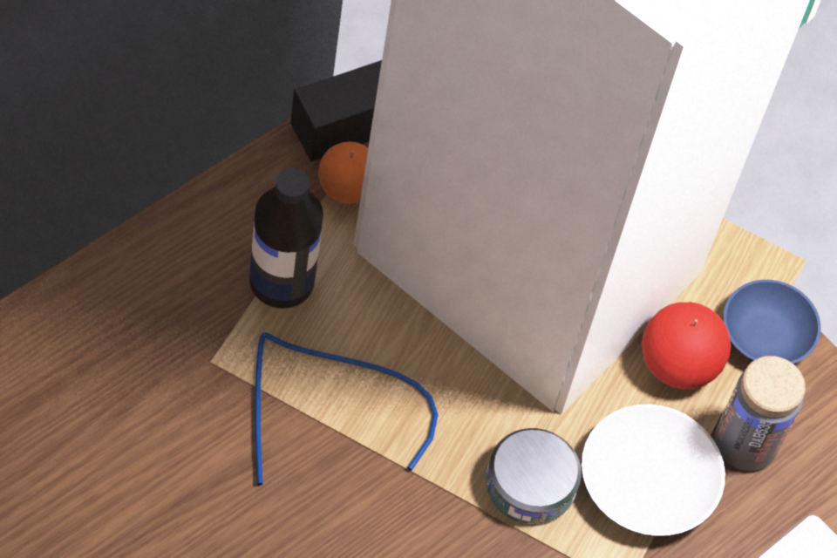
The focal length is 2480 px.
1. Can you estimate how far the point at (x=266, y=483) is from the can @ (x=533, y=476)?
approximately 0.8 ft
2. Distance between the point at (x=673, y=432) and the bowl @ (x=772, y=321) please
approximately 0.5 ft
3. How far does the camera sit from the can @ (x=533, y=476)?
approximately 7.4 ft
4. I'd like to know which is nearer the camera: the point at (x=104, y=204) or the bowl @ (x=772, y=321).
the bowl @ (x=772, y=321)
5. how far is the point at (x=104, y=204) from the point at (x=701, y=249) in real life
approximately 2.6 ft
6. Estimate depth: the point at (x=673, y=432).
approximately 7.6 ft
